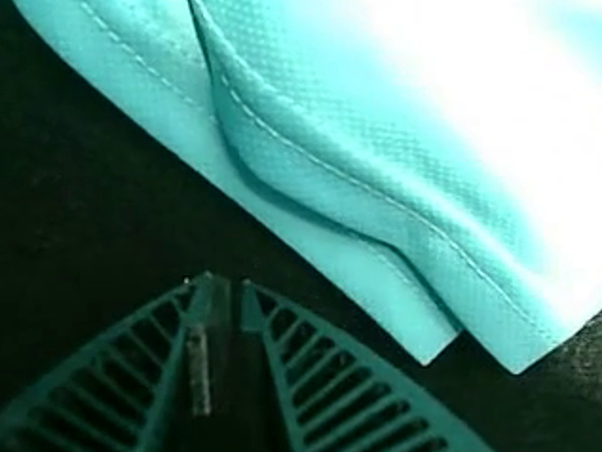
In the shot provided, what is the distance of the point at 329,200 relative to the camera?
160 mm

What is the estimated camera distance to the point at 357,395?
106mm

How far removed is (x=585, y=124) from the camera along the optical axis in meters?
0.16

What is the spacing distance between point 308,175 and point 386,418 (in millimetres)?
65

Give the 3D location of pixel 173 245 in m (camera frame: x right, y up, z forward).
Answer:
(-0.025, -0.004, 0.170)

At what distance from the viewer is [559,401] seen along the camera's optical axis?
0.627ft

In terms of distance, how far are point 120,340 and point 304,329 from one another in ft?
0.08

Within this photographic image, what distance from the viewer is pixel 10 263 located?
169 mm

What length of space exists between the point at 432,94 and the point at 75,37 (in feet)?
0.21

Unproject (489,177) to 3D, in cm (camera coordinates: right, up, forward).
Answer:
(3.4, 0.9, 16.0)

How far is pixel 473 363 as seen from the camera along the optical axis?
0.611ft

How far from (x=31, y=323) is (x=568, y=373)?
112mm

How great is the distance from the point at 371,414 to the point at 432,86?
0.231 feet

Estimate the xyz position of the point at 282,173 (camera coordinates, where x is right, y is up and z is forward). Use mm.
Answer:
(-3, 10, 158)

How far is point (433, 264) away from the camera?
16.7 cm

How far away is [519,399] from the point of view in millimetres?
191

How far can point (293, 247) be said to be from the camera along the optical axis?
17.1cm

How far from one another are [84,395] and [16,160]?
7.1 cm
